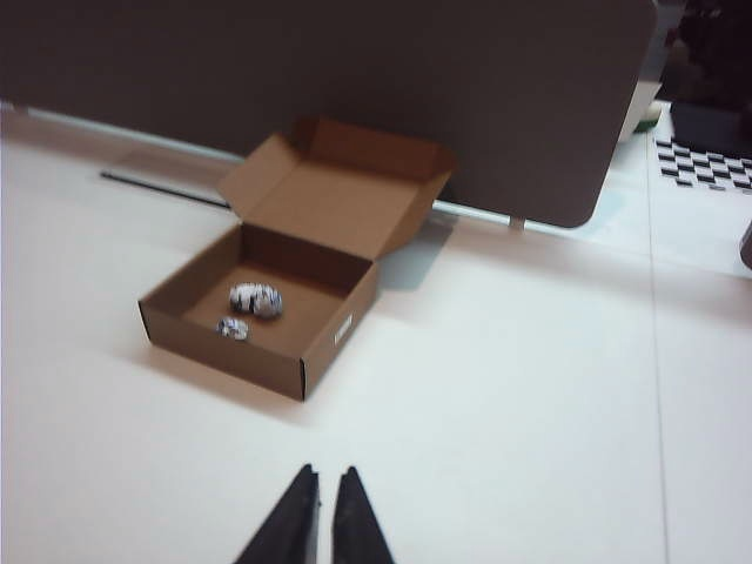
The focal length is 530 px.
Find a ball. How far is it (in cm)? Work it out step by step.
Location: (233, 328)
Edges: (217, 323), (248, 332)
Size in the image = √((248 − 217)² + (332 − 323)²) = 32 px
Physical size ≈ 3.5 cm
Depth = focal length × physical size / size in the image = 530 × 3.5 / 32 = 58.0 cm
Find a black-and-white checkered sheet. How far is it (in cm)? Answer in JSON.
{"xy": [705, 165], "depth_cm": 107.2}
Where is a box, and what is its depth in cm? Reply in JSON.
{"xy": [330, 343], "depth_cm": 58.2}
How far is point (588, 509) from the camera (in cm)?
48.5
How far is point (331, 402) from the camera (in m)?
0.563
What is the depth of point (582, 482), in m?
0.507
